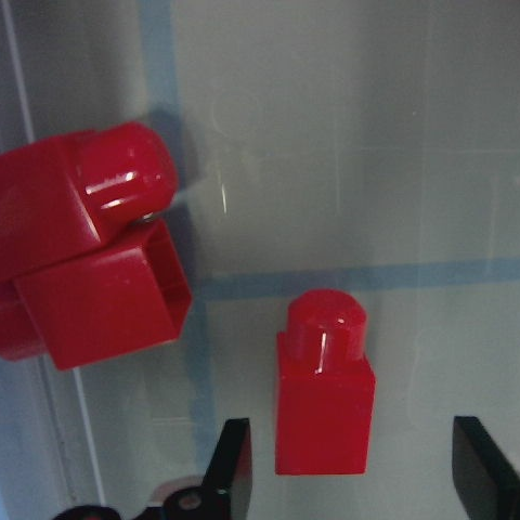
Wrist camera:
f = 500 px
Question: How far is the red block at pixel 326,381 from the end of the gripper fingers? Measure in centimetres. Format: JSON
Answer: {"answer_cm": 2.2}

